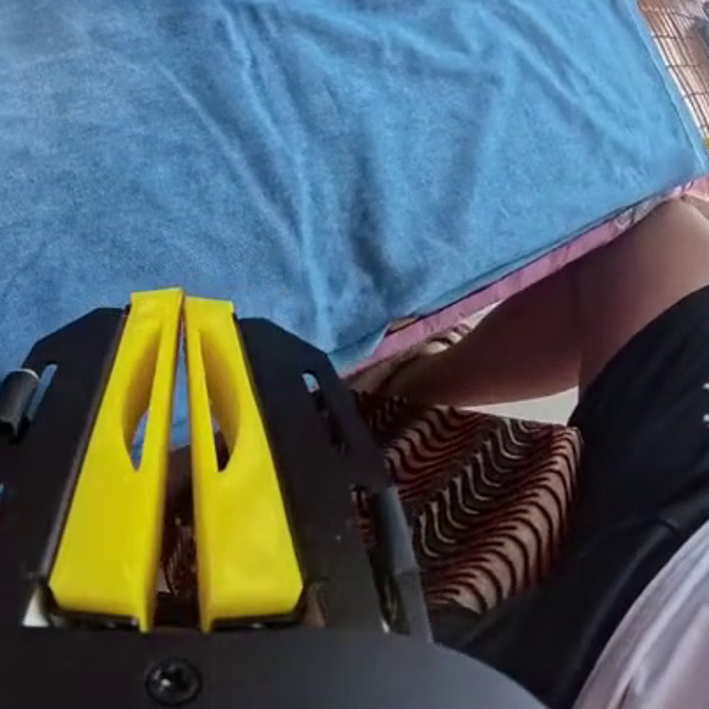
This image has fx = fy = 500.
1. Work out how far the point at (528, 303) is from the camera's viewpoint. (Unit: metres) Just the number.
0.627
2. is the point at (611, 208) further away than 0.2 meters from cam
(Y/N)
Y
3. The point at (213, 263) — depth, in metres? Just the number.
0.225
4. What's nearer the camera in this picture, the point at (456, 203) or the point at (220, 565)?
point at (220, 565)
5. Depth estimate for the point at (155, 227), please. (Unit: metres) Just the number.
0.213
